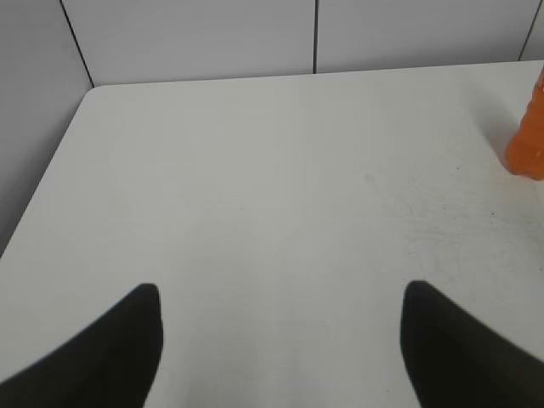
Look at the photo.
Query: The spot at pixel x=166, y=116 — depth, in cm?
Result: Maybe 68.1 centimetres.
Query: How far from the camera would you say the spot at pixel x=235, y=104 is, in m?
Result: I'd say 0.692 metres.
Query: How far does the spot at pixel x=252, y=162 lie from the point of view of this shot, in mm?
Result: 581 millimetres.
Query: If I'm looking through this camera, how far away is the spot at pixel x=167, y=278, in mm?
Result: Approximately 450 millimetres.
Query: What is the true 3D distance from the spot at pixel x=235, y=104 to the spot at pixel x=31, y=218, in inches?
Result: Roughly 13.4 inches in a straight line.
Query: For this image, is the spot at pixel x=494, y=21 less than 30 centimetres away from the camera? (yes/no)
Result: No
